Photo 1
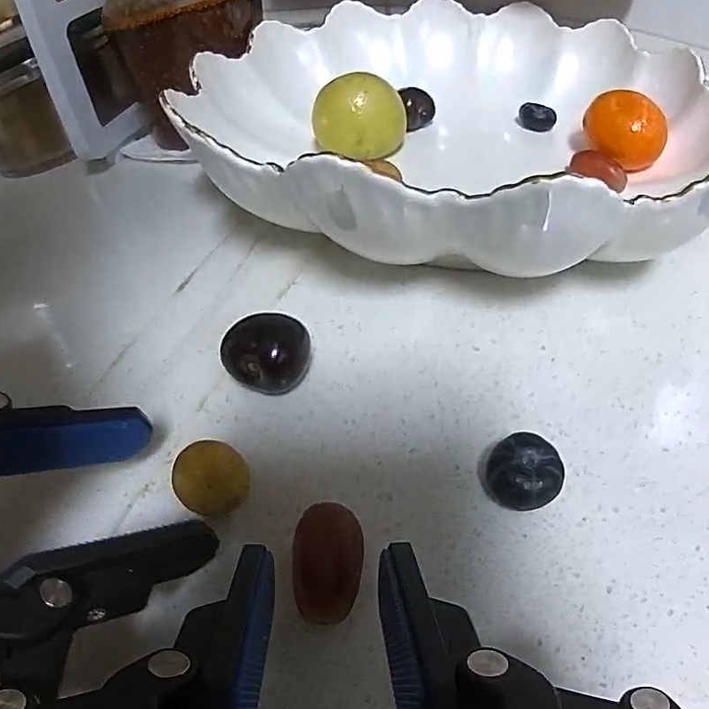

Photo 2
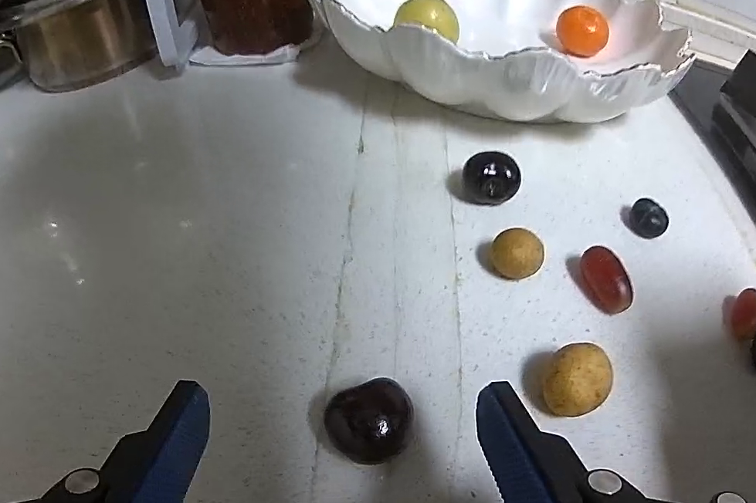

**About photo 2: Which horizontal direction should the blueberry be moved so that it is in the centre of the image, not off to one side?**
Left.

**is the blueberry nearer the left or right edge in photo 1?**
Right.

